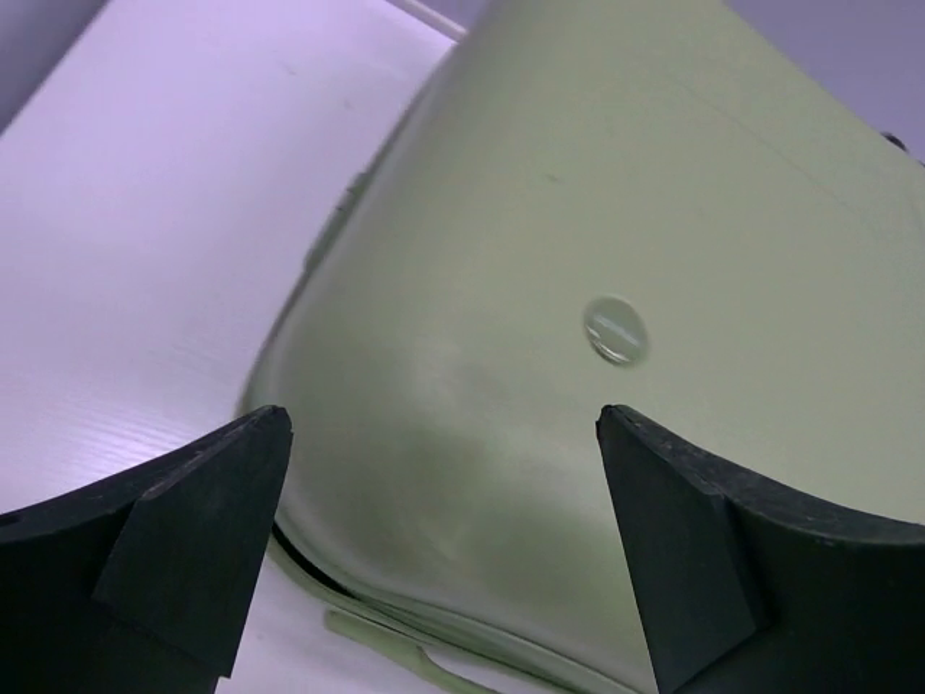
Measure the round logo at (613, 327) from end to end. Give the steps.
Physical span ≈ 3.0 cm
Edge pixels: (599, 299), (632, 364)
Span in pixels = √((632 − 599)² + (364 − 299)²) = 73 px
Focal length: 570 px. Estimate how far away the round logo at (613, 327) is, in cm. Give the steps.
Distance from the camera = focal length × physical span / span in pixels = 570 × 3.0 / 73 = 23.4 cm
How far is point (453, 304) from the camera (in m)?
0.21
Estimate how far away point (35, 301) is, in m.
0.34
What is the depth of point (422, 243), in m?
0.21
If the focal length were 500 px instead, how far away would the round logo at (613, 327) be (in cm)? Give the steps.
Distance from the camera = focal length × physical span / span in pixels = 500 × 3.0 / 73 = 20.5 cm
